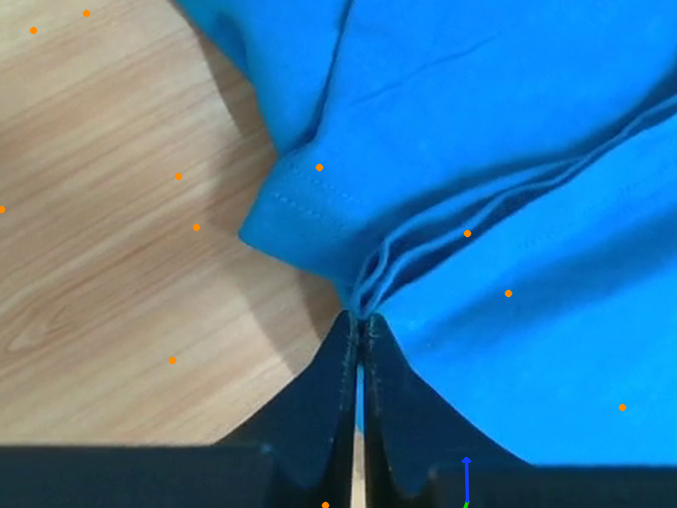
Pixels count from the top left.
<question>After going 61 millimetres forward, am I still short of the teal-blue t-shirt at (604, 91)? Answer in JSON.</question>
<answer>{"value": true}</answer>
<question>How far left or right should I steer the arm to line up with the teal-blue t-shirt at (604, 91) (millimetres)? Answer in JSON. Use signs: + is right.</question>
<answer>{"right_mm": 71}</answer>
